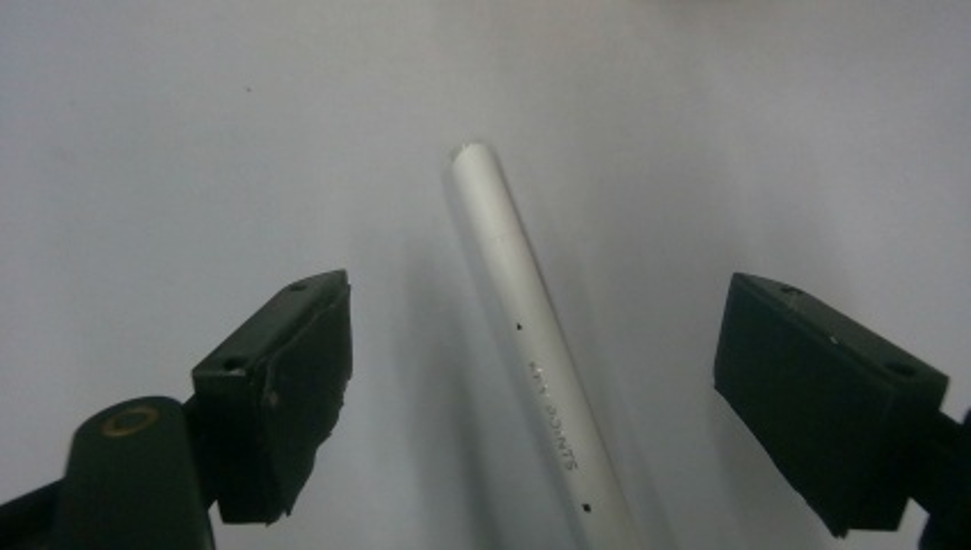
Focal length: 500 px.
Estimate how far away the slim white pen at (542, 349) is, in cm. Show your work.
True span ≈ 1.2 cm
Endpoints: (520, 358), (563, 342)
Span in the image = sqrt((563 - 520)^2 + (358 - 342)^2) = 46 px
Distance from the camera = focal length * true span / span in the image = 500 * 1.2 / 46 = 13.0 cm
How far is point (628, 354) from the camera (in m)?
0.142
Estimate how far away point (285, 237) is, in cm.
14.2
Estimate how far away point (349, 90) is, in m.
0.148
